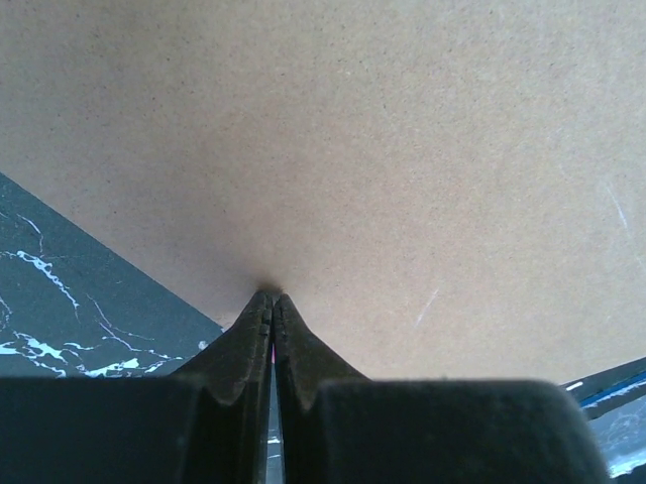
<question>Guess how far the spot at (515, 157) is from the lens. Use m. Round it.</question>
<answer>Approx. 0.13 m</answer>
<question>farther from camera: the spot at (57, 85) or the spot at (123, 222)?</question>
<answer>The spot at (123, 222)</answer>
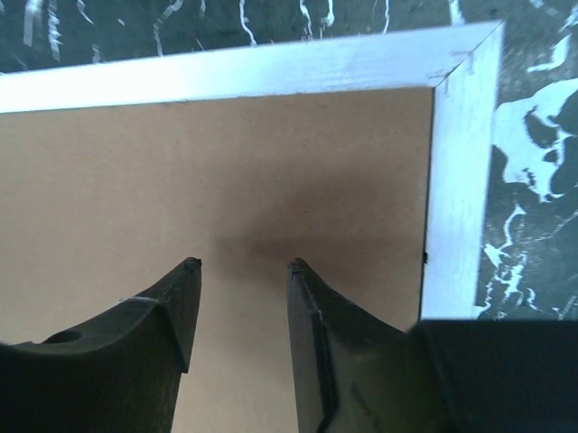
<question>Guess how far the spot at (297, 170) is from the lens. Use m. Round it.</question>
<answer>Approx. 0.16 m</answer>
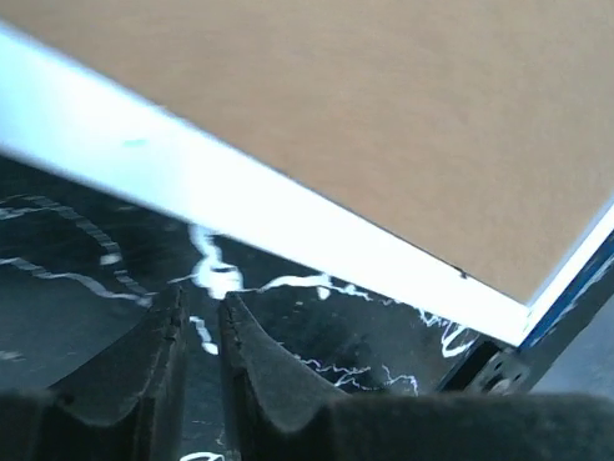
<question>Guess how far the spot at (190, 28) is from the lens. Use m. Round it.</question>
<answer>Approx. 0.10 m</answer>
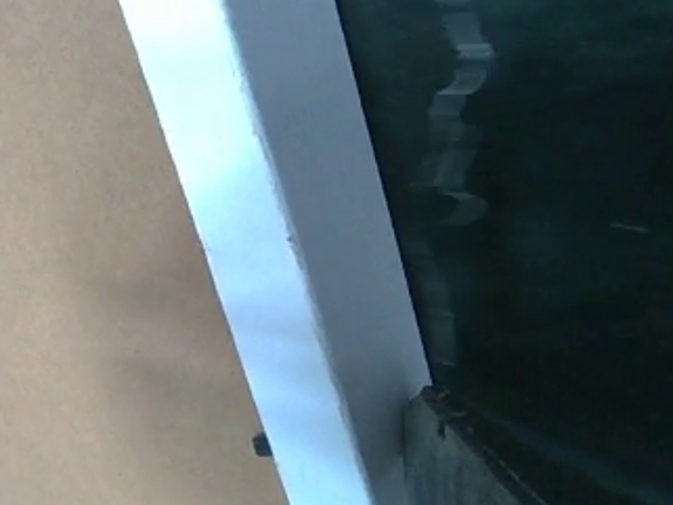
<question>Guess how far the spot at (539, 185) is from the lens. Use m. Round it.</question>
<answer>Approx. 0.13 m</answer>
